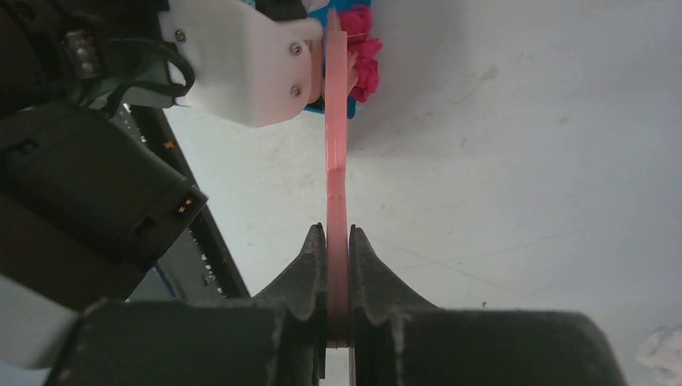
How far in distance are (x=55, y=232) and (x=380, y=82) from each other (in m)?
0.227

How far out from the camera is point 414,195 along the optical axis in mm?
312

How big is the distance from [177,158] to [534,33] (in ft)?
1.020

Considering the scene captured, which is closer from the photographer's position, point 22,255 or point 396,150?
point 22,255

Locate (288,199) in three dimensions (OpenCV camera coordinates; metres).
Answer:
(-0.052, 0.006, 0.326)

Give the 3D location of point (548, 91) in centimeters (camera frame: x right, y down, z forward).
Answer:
(15.5, -7.7, 26.0)

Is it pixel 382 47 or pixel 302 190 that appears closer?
pixel 382 47

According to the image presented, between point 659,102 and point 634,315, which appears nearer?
point 659,102

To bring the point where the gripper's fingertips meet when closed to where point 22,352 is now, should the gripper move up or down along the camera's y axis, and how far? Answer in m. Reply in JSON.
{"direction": "down", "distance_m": 0.025}

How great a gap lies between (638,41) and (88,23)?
325 millimetres

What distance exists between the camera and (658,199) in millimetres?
293

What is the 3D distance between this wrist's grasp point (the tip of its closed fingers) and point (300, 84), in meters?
0.075

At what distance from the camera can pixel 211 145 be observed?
306 mm

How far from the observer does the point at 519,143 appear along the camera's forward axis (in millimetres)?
281

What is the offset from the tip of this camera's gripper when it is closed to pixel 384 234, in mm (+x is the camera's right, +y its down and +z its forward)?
(41, 23, 186)

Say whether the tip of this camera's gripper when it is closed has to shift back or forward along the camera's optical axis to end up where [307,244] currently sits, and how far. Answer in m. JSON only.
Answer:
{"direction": "back", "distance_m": 0.027}

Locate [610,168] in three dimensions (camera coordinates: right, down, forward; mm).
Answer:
(221, -20, 284)

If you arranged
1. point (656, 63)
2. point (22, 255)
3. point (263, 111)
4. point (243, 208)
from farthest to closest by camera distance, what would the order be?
point (243, 208) → point (656, 63) → point (263, 111) → point (22, 255)

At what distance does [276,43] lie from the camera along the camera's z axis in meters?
0.150

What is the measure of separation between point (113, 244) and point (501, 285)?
1.148 ft

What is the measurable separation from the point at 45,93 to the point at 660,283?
480mm

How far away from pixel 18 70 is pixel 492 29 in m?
0.260

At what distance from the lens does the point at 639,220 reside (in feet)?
0.997

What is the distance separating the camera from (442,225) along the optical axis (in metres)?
0.325

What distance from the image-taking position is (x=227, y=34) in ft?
0.478

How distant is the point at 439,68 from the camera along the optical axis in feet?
0.852

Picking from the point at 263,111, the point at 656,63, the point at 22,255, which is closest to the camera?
the point at 22,255
